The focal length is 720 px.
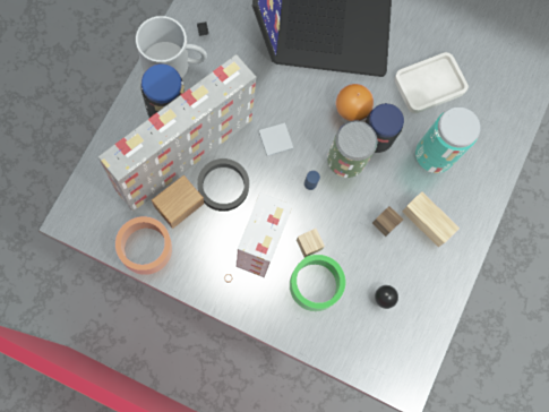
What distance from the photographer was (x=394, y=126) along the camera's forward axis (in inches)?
50.47

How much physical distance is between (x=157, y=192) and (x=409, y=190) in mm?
470

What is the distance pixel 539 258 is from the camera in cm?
213.2

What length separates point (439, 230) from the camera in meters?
1.29

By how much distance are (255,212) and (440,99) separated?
0.48 metres

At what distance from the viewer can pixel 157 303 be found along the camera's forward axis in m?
2.02

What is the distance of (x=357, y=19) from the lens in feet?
4.67

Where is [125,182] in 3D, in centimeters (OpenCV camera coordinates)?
(-24.0, -3.7, 114.5)

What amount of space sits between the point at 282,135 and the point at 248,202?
14.5 cm

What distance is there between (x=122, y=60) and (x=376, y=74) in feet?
3.47

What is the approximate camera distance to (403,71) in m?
1.40

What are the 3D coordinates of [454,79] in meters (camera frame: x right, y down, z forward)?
(0.353, -0.247, 1.415)

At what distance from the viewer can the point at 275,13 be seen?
1.36m

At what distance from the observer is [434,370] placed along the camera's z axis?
4.166ft

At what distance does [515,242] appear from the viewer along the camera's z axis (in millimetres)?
2139

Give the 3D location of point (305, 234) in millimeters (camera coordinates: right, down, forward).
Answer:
(55, 52, 1279)

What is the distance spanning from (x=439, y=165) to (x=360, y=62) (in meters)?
0.26
